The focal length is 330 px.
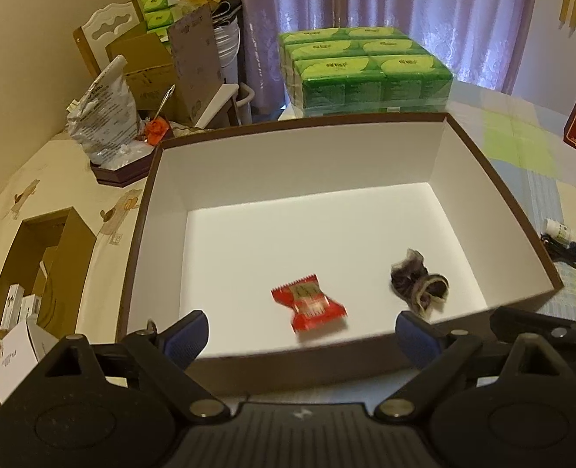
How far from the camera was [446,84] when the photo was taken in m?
0.45

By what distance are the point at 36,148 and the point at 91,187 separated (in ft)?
2.01

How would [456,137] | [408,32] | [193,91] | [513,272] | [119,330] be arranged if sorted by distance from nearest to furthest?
[119,330]
[513,272]
[456,137]
[193,91]
[408,32]

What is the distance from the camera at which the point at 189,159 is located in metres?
0.35

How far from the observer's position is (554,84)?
3.172 ft

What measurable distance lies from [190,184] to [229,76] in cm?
125.4

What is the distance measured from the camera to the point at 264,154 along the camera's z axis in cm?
36.0

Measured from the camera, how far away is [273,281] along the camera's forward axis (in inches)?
13.54

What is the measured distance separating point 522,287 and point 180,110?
1.12 m

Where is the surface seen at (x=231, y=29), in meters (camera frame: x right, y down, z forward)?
(-0.266, -0.923, 1.249)

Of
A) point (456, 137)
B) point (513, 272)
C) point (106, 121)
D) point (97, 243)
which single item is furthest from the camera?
point (106, 121)

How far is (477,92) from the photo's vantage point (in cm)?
58.1

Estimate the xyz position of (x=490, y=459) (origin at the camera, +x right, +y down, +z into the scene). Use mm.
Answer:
(35, 40, 38)

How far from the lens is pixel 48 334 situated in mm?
483

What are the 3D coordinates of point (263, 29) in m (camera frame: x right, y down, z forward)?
(-0.134, -1.032, 1.407)

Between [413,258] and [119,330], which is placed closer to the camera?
[119,330]

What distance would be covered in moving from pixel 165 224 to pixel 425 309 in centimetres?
27.7

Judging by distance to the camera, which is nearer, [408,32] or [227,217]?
[227,217]

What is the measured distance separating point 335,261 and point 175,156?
21.4 centimetres

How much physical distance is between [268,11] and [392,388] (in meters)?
1.64

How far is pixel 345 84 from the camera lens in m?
0.44

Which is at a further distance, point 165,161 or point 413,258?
point 165,161

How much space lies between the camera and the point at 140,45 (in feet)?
2.81
